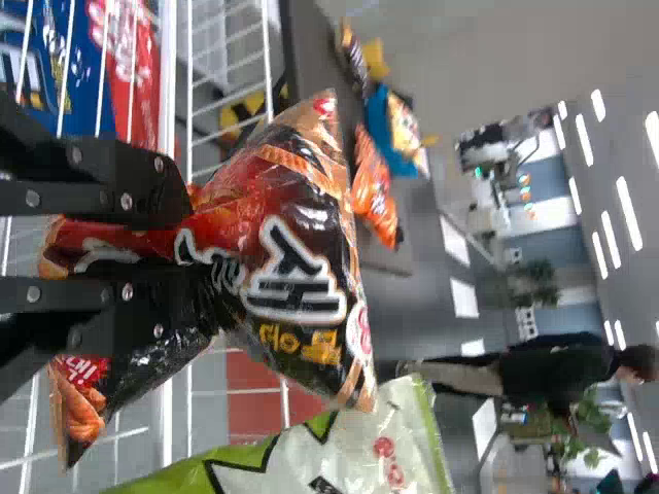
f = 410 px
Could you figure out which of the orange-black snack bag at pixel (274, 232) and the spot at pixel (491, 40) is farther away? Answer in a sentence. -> The spot at pixel (491, 40) is farther.
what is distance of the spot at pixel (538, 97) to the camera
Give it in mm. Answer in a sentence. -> That's 1713 mm.
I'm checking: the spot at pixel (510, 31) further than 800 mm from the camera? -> Yes
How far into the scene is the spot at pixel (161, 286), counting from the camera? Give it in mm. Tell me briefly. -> 141 mm from the camera.
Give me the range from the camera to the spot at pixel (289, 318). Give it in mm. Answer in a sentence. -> The spot at pixel (289, 318) sits about 139 mm away.
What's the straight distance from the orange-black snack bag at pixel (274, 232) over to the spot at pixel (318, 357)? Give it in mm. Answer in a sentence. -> I'd say 46 mm.
